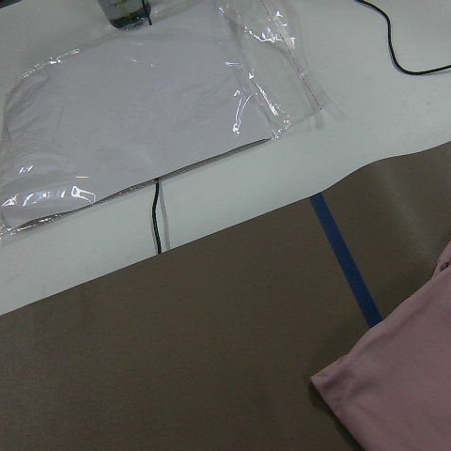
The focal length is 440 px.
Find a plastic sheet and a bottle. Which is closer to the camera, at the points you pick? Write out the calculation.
Plastic sheet: at (132, 108), depth ≈ 56.9 cm
Bottle: at (128, 16), depth ≈ 66.6 cm
Depths: 56.9 < 66.6
Closer: plastic sheet
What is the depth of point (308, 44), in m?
0.589
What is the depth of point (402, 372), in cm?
26.2
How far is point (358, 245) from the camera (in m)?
0.309
